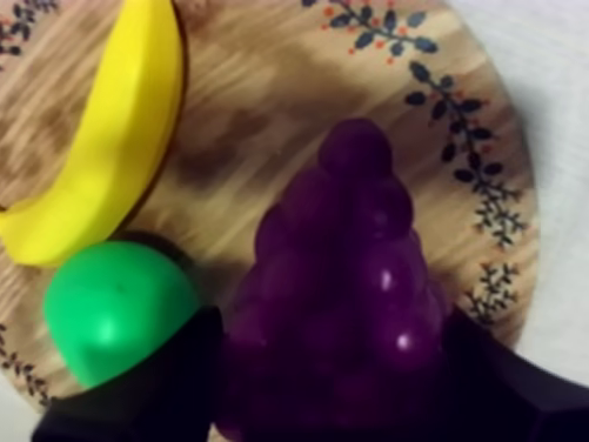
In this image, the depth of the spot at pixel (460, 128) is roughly 0.163 m.
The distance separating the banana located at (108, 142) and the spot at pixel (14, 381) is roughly 0.203 m.
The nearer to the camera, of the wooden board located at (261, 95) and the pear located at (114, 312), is the pear.
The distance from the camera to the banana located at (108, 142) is 0.155 m.
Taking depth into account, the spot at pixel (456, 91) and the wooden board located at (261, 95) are 0.076 m apart.
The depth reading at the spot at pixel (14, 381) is 0.248 m.
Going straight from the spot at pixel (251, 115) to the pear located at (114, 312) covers 0.093 m.
